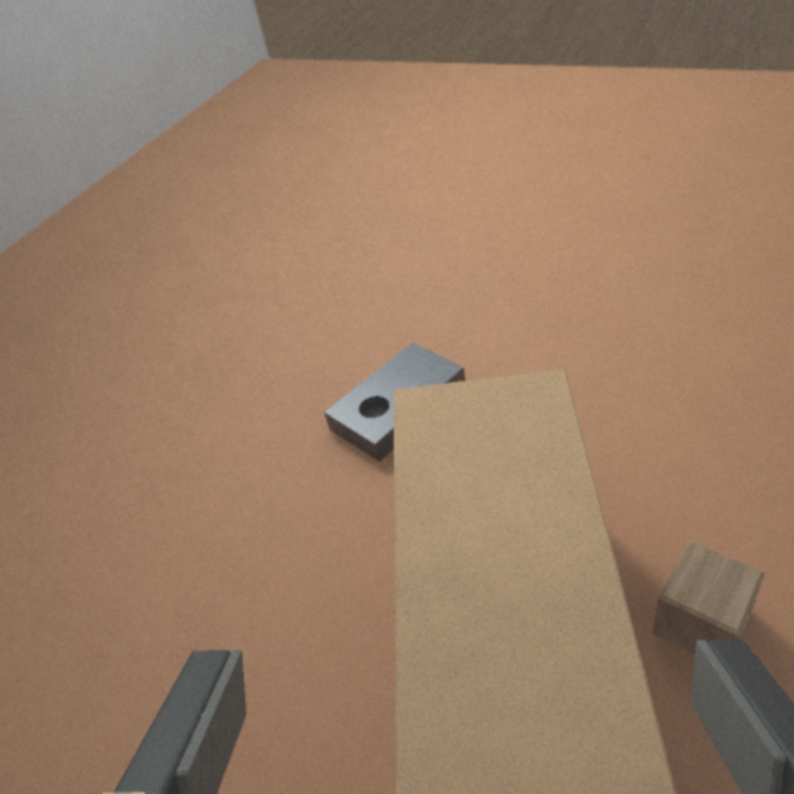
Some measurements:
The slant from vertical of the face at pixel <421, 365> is 90 deg.
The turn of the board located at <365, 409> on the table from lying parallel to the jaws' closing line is 47 deg.
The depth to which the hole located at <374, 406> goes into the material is 9 mm.
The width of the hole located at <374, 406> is 18 mm.
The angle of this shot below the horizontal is 43 deg.
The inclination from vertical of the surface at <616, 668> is 90 deg.
